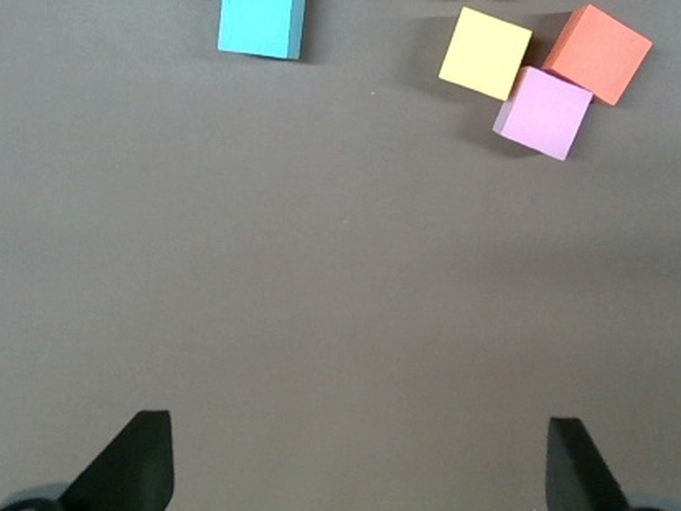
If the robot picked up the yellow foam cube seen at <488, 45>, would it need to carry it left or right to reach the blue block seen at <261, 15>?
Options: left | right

left

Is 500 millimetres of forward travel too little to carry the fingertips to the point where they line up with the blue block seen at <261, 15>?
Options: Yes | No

No

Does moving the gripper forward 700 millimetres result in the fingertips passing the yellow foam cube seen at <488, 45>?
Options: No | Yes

Yes

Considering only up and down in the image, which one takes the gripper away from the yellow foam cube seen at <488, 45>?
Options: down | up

down

